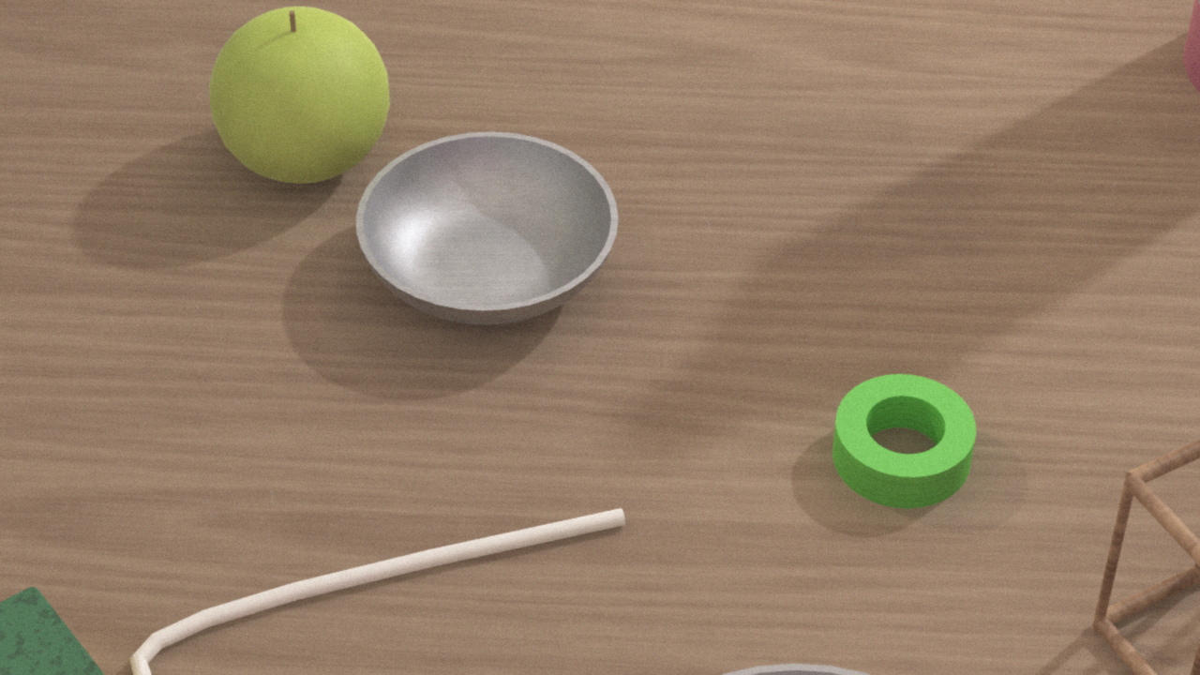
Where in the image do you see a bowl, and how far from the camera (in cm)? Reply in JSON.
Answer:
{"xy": [487, 227], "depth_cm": 117.0}

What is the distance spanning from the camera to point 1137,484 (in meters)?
0.954

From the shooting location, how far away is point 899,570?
3.410ft

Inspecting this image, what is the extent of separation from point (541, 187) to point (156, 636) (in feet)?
0.933

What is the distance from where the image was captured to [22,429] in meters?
1.089

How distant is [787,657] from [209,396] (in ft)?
0.884

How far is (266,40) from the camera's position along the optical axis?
115.2cm

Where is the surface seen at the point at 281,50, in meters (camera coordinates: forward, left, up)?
(1.148, 0.138, 0.124)

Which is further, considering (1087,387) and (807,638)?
(1087,387)

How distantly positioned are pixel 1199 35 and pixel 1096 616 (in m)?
0.340

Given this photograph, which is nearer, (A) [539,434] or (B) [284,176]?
(A) [539,434]

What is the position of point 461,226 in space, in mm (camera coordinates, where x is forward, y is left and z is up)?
(1170, 61, 49)

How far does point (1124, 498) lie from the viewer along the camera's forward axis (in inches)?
37.94

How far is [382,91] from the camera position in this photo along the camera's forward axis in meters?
1.169

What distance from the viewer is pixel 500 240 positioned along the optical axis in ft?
3.818

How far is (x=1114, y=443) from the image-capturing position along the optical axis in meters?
1.087

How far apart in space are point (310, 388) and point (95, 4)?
0.930 feet

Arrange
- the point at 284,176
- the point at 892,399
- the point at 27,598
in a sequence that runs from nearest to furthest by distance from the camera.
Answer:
1. the point at 27,598
2. the point at 892,399
3. the point at 284,176
